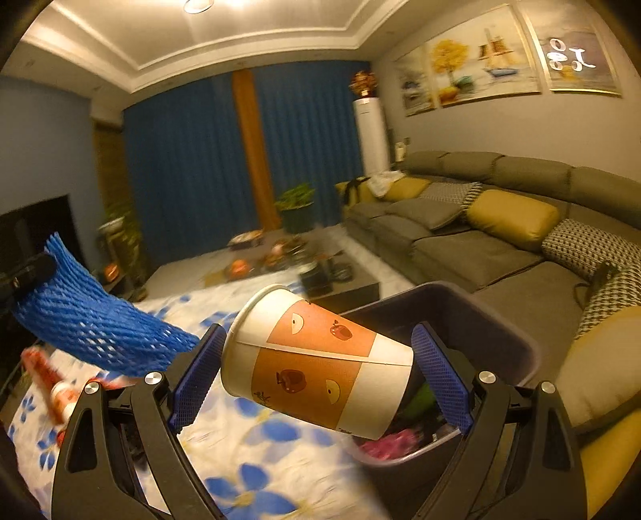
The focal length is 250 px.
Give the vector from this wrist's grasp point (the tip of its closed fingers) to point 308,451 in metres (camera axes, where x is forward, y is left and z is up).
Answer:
(0.073, 0.012, -0.160)

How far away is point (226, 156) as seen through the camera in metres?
2.799

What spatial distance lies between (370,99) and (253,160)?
5.573 ft

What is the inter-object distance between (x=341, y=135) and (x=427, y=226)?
2.153 metres

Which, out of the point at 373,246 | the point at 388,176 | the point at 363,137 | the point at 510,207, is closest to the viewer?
the point at 510,207

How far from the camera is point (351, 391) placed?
93 millimetres

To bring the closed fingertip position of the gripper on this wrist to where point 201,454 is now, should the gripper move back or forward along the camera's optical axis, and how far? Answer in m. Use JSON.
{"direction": "forward", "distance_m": 0.066}

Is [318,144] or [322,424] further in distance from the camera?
[318,144]

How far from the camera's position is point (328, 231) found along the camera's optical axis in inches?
125.90

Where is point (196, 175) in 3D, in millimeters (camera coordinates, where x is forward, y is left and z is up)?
(2783, 1569, 1111)

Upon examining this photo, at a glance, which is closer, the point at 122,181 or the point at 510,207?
the point at 510,207

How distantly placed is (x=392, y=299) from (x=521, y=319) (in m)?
0.591

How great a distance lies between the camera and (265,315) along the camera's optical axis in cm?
10.8

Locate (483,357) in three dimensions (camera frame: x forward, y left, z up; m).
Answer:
(0.269, -0.227, -0.131)

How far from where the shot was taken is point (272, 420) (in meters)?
0.245

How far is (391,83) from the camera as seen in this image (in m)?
2.457

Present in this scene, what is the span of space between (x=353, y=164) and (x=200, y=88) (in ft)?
7.763

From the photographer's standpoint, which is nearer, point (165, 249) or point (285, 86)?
point (285, 86)

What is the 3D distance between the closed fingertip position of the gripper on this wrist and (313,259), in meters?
0.860

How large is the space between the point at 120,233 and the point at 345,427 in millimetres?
2513

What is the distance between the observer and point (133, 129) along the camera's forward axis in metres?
2.281

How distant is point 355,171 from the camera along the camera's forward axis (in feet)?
10.647

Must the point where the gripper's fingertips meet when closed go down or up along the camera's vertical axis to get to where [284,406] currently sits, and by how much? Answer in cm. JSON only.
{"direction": "down", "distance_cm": 2.9}

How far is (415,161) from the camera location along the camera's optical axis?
2.369 metres

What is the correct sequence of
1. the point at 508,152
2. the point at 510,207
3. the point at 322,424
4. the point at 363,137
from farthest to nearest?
the point at 363,137, the point at 508,152, the point at 510,207, the point at 322,424

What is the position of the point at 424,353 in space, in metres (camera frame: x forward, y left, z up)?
(0.096, -0.046, -0.040)

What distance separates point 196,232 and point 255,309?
335.3 cm
